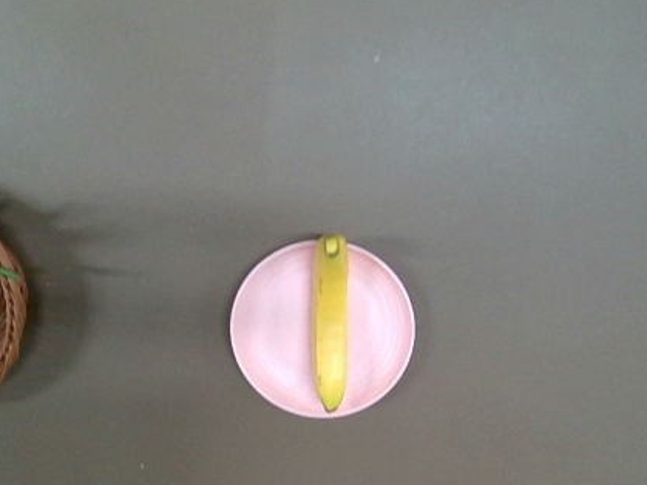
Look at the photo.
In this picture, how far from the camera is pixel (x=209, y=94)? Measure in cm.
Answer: Around 62.3 cm
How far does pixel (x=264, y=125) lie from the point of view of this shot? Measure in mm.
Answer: Around 626 mm
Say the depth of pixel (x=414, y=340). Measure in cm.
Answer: Around 65.4 cm
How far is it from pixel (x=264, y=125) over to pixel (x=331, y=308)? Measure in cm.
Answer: Around 19.9 cm
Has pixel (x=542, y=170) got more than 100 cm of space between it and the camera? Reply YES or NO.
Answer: NO
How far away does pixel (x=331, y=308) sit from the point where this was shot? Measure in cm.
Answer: Around 59.3 cm
